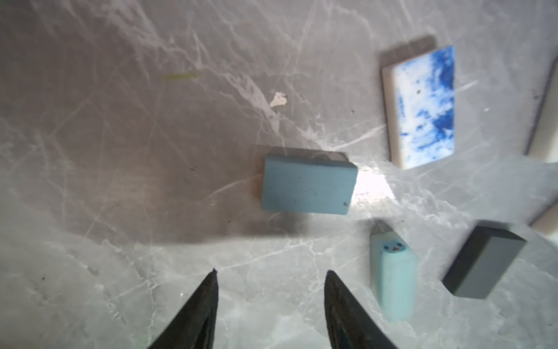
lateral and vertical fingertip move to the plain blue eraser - 0.017 metres right, 0.043 metres up
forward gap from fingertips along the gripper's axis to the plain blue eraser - 0.018 metres
